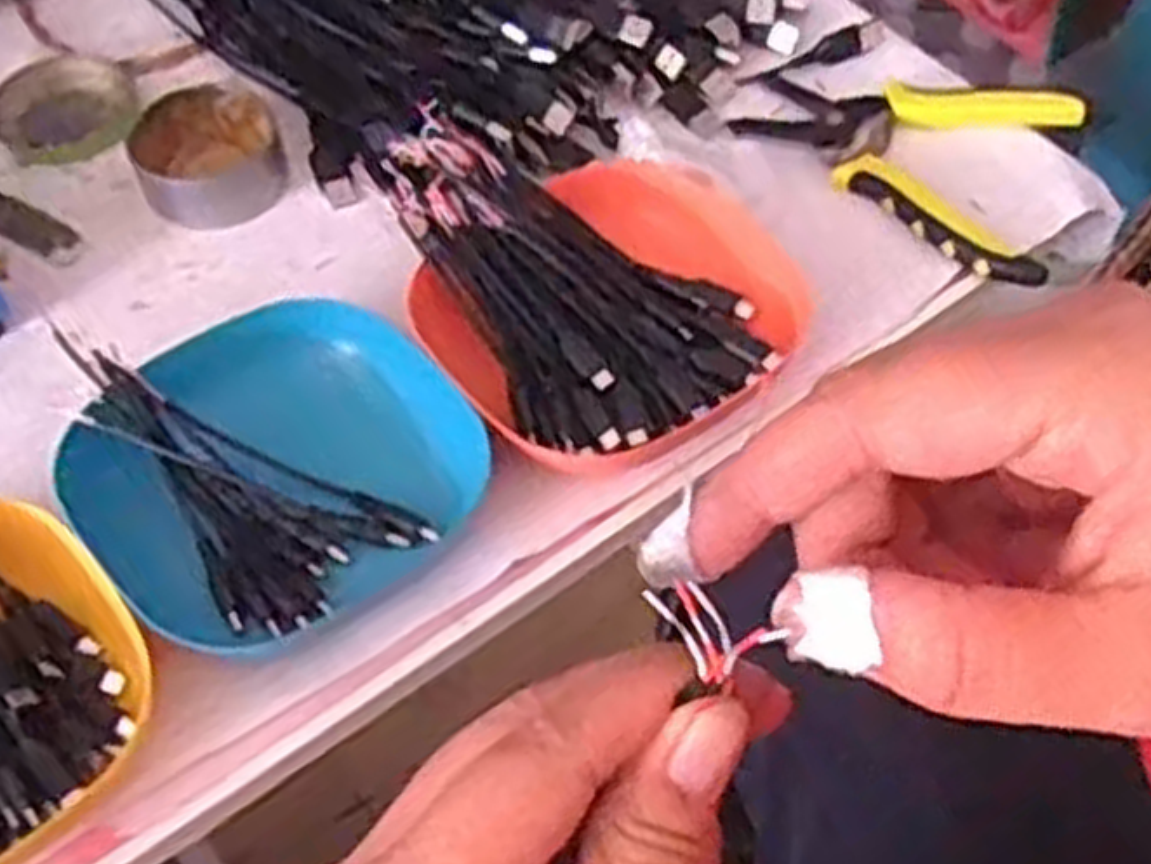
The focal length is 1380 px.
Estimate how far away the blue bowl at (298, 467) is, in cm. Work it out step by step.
Opposite edges: (53, 469), (493, 469)
Actual size ≈ 16.3 cm
Size in pixels = 493 - 53 = 440 px
Distance = focal length × actual size / size in pixels = 1380 × 16.3 / 440 = 51.1 cm
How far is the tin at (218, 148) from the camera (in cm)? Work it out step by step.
Opposite edges: (128, 156), (287, 156)
Actual size ≈ 7.1 cm
Size in pixels = 287 - 128 = 159 px
Distance = focal length × actual size / size in pixels = 1380 × 7.1 / 159 = 61.6 cm
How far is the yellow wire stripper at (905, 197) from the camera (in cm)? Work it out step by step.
Opposite edges: (727, 127), (1090, 106)
Actual size ≈ 16.3 cm
Size in pixels = √((1090 - 727)² + (127 - 106)²) = 364 px
Distance = focal length × actual size / size in pixels = 1380 × 16.3 / 364 = 61.8 cm
